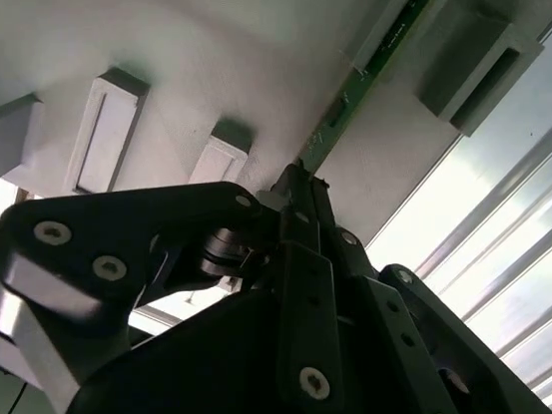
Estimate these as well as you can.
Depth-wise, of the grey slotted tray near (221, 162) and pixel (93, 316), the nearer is pixel (93, 316).
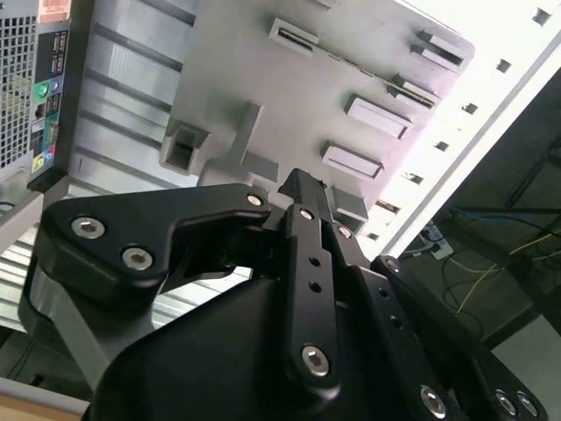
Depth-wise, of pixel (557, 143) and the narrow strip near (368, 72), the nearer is the narrow strip near (368, 72).
